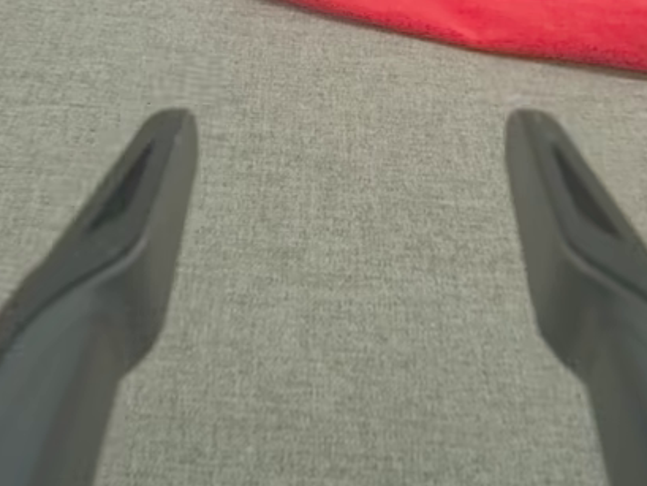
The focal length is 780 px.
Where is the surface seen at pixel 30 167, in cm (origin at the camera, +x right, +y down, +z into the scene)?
(-8.0, -2.1, 21.3)

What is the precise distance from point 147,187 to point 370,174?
135 millimetres

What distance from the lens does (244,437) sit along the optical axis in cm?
18.0

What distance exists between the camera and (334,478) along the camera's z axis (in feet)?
0.580

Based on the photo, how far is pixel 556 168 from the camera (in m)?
0.093

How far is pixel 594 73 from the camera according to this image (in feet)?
0.829

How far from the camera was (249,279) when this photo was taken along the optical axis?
19.9 cm

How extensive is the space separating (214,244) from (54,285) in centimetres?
12.5

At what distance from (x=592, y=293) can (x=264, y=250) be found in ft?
0.427

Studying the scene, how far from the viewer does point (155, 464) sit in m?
0.175

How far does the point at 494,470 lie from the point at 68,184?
128mm

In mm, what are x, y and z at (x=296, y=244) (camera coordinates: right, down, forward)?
(-6, 0, 206)

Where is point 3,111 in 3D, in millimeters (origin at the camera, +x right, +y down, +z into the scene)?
(-93, -39, 224)

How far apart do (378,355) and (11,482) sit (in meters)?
0.129

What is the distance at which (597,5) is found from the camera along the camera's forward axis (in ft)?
0.820

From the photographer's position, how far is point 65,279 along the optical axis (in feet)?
0.264

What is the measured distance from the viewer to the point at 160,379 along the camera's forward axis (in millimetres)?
184
